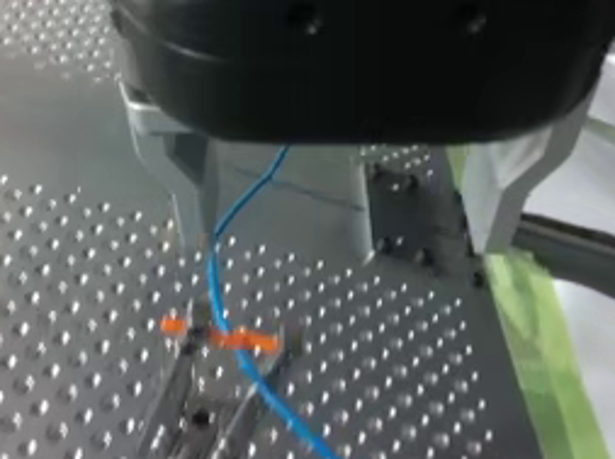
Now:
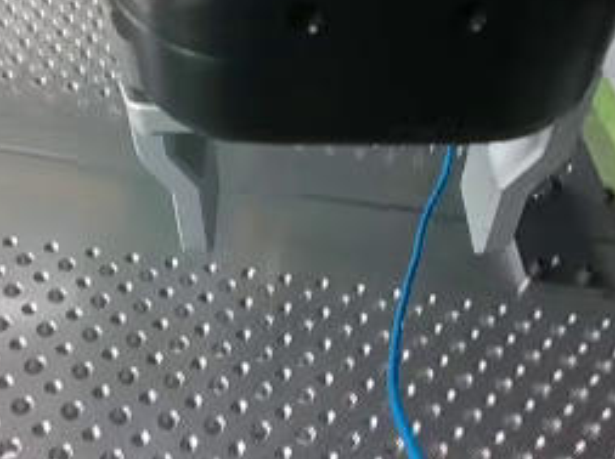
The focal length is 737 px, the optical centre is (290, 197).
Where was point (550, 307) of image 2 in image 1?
[388, 276]
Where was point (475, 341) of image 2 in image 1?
[320, 292]
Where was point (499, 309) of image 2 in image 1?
[346, 272]
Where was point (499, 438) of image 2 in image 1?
[322, 367]
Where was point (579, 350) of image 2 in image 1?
[404, 312]
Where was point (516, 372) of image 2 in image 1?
[348, 321]
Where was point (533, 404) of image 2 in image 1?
[356, 346]
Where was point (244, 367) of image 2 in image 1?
[119, 286]
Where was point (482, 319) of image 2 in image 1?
[330, 277]
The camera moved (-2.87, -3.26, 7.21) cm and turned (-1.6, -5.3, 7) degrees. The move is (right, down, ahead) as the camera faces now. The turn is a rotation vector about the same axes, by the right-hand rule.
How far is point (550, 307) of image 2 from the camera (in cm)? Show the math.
Same point in image 1: (388, 276)
Lens distortion: small
With the camera's turn undone = (388, 276) rotated by (1.6, 5.3, -7) degrees = (466, 240)
Disparity in x = 466 - 550 = -84 px
Pixels from centre = 466 - 290 = 176 px
Depth = (focal length * move right - pixels from centre * move ahead) / disparity = (737 * (-2.87) - 176 * 7.21) / (-84) = (-2115.19 - 1268.96) / (-84) = -3384.15 / (-84) = 40.3 cm
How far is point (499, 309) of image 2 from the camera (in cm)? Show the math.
Same point in image 1: (346, 272)
Lens distortion: small
With the camera's turn undone = (346, 272) rotated by (1.6, 5.3, -7) degrees = (422, 240)
Disparity in x = 422 - 499 = -77 px
Pixels from centre = 422 - 290 = 132 px
Depth = (focal length * move right - pixels from centre * move ahead) / disparity = (737 * (-2.87) - 132 * 7.21) / (-77) = (-2115.19 - 951.72) / (-77) = -3066.91 / (-77) = 39.8 cm
